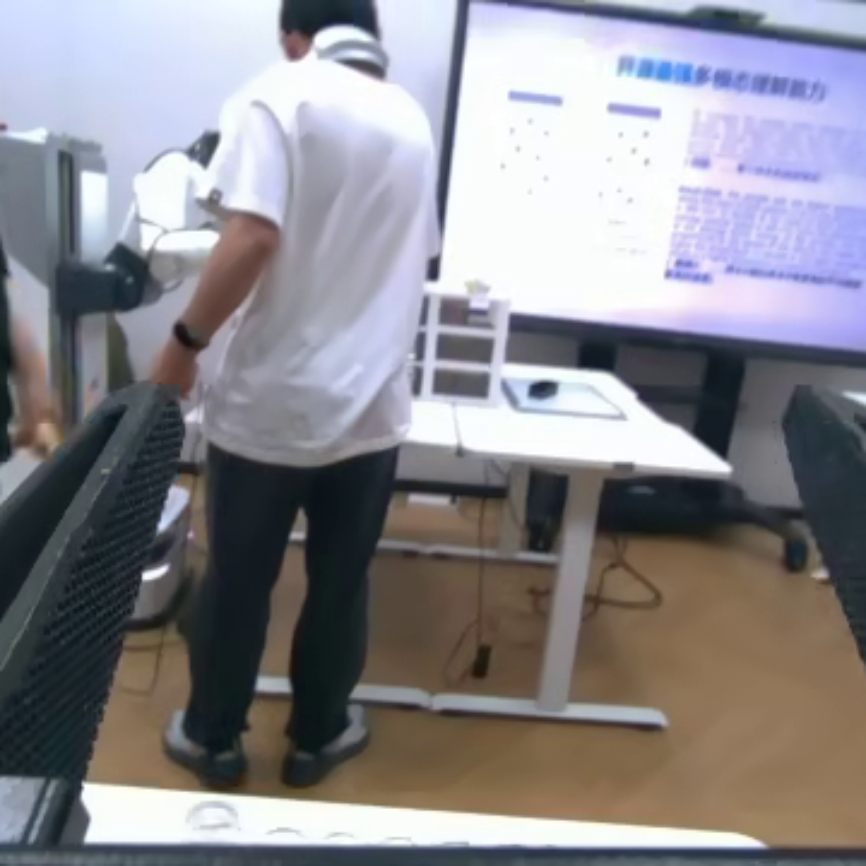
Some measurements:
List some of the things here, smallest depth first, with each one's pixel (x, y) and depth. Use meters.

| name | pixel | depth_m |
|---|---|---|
| clear plastic cup | [210, 821] | 0.592 |
| white shelf rack | [463, 337] | 2.011 |

